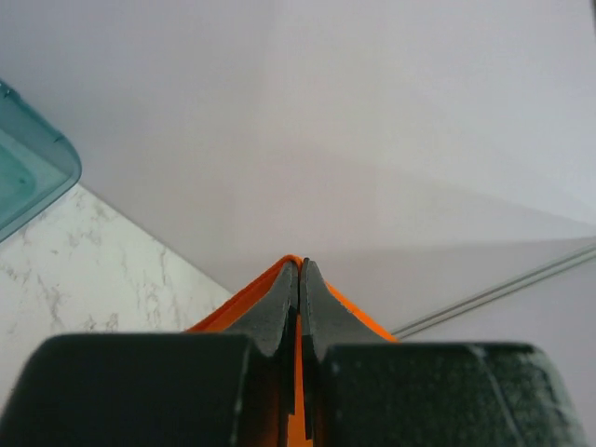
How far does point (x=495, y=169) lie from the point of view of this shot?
76.1 centimeters.

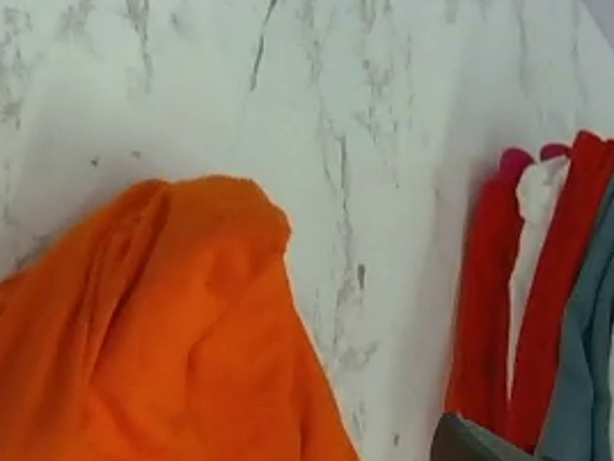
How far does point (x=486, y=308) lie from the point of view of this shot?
53.9 centimeters.

